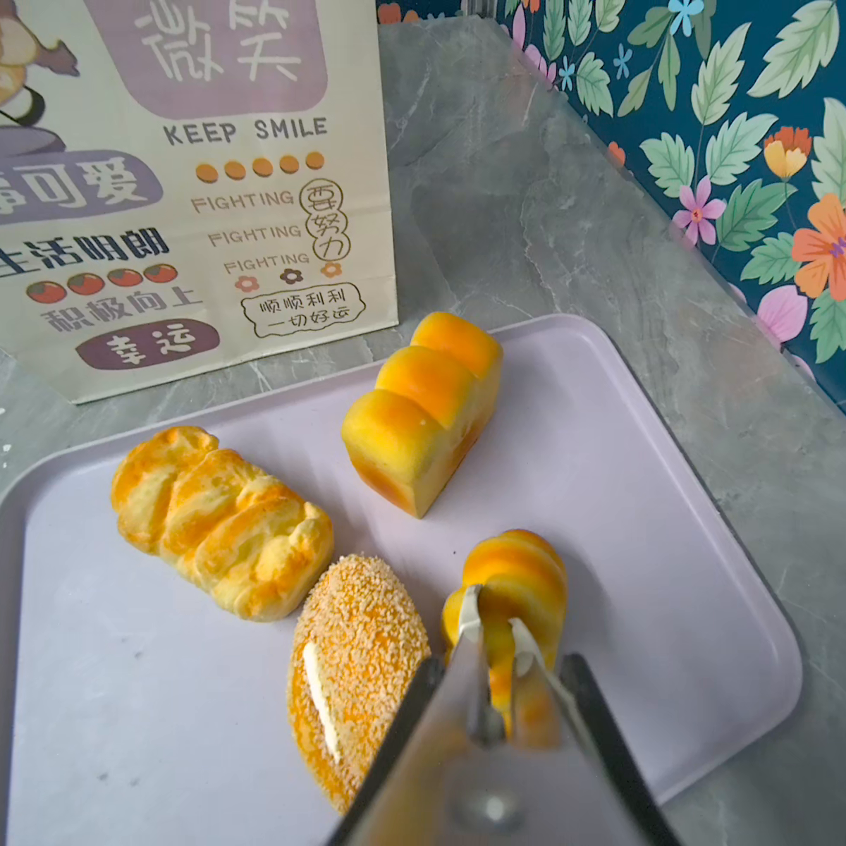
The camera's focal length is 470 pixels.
What distance is the seeded oval roll @ (356, 658) from the camera at? Answer in m. Return JSON.
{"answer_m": 0.199}
How far ahead of the fingertips, along the gripper's axis, is the braided roll @ (222, 520)? Answer in m. Return JSON.
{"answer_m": 0.123}
Are the gripper and the seeded oval roll @ (356, 658) aligned to within 0.05 m? Return JSON.
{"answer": false}
how far left-right is the braided roll @ (222, 520) relative to the hand
Answer in m. Return JSON. Positive means right.
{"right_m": -0.133}
Would the blocky loaf @ (423, 410) remain out ahead of the end effector after it moves 0.21 m forward? Return JSON.
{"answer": false}
How far to the side of the end effector does the blocky loaf @ (423, 410) lie? Answer in m. Return JSON. Use signs: + is right.
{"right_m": -0.035}
